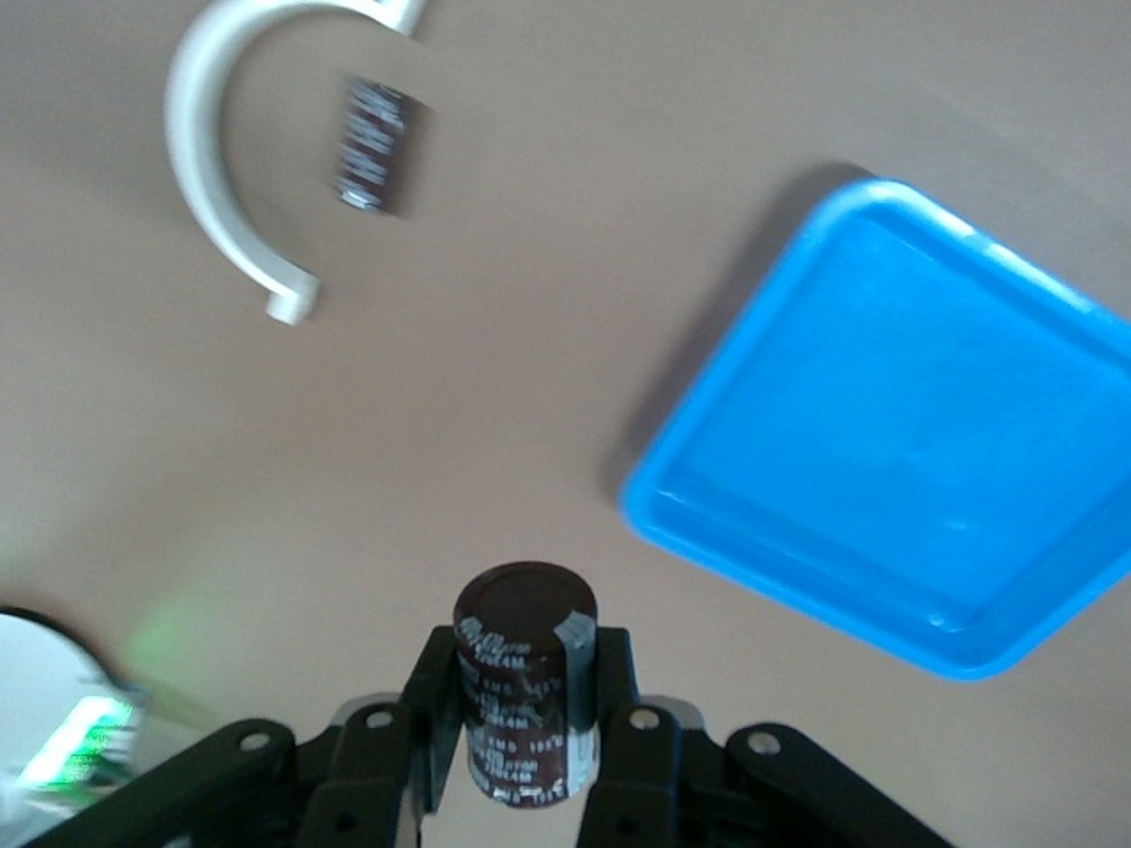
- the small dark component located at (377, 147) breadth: 2.9 cm
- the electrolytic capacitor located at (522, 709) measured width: 2.7 cm
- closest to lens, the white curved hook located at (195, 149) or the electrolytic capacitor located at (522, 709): the electrolytic capacitor
